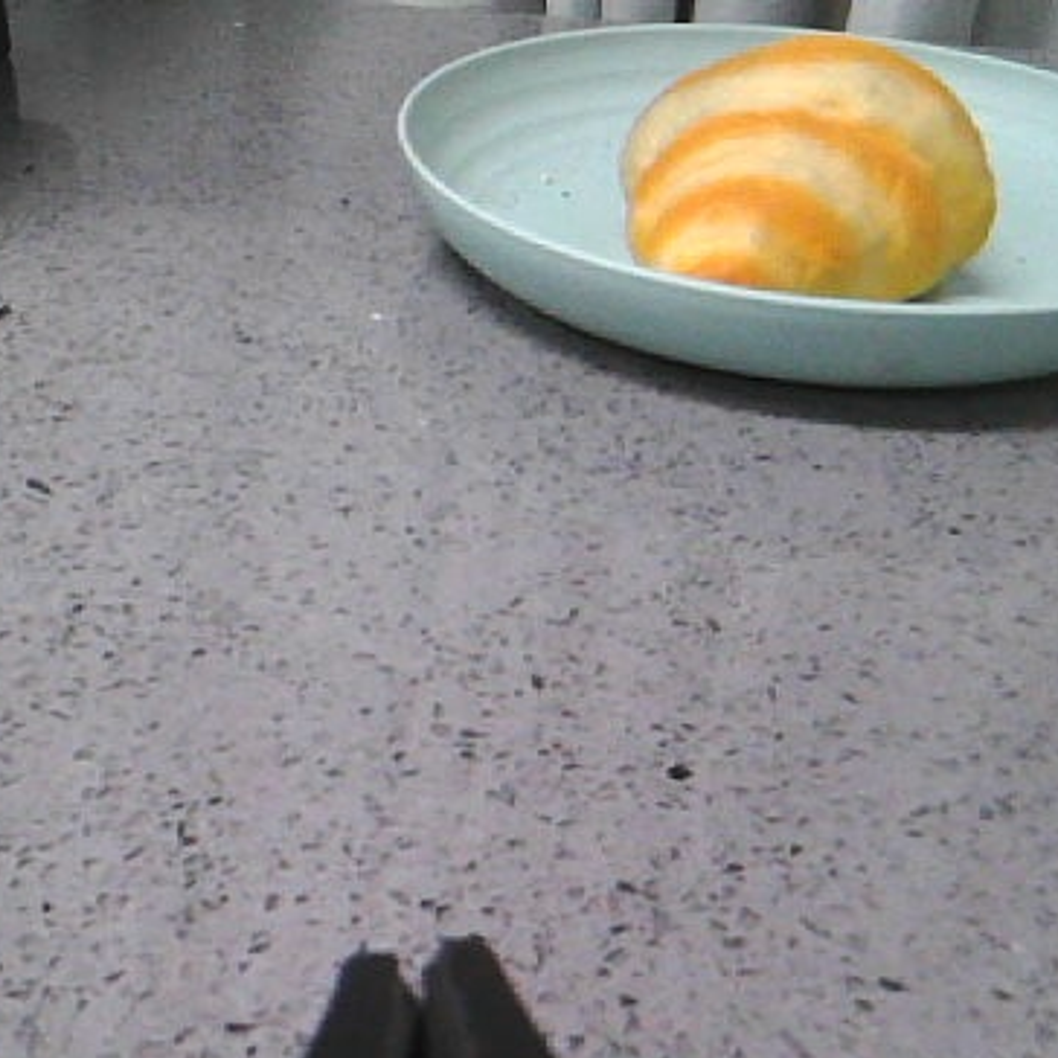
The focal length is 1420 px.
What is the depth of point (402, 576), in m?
0.245
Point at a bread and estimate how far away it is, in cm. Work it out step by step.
Pixel: (818, 167)
Opposite edges: (623, 167), (989, 167)
Size in the image = 989 - 623 = 366 px
Real size ~ 8.0 cm
Depth = focal length * real size / size in the image = 1420 * 8.0 / 366 = 31.0 cm
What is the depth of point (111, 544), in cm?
24.9
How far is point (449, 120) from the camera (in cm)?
38.0
